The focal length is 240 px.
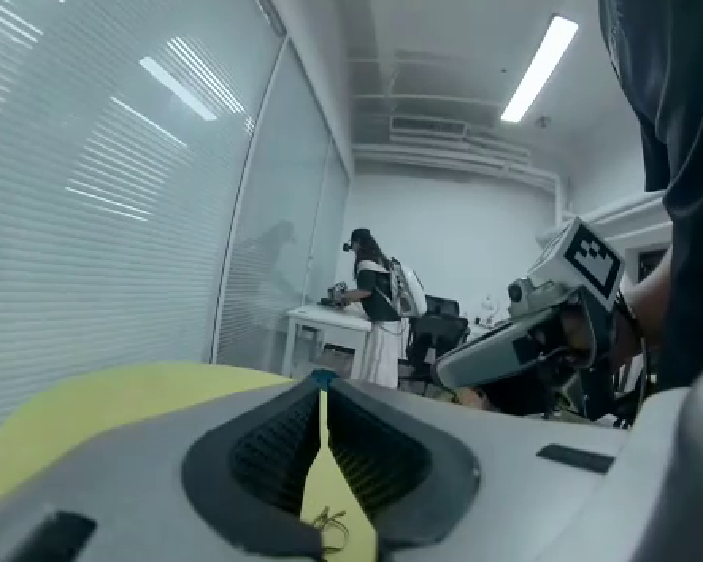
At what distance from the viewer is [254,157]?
1.02 meters

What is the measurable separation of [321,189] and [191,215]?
1530 mm

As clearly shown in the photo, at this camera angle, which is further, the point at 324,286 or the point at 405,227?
the point at 405,227

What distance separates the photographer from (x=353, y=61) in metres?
2.02

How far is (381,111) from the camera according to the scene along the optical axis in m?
2.73

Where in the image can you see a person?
[375,288]

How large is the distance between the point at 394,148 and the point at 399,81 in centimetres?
80.9

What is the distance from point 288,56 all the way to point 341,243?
230.3 cm

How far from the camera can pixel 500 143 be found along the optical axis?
8.676 feet

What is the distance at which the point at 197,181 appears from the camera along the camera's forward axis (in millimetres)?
709

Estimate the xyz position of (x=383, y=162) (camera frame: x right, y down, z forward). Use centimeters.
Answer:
(48.4, -167.7, 319.2)

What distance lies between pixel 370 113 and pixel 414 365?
10.169 feet

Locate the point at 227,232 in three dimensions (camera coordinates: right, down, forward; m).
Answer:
(-0.539, -0.209, 0.945)

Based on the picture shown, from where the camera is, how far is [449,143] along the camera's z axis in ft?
8.71

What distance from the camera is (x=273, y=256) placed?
1.42 m

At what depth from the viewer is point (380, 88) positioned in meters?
2.38

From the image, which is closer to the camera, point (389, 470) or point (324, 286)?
point (389, 470)

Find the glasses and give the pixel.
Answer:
(329,534)

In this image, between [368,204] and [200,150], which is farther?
[368,204]
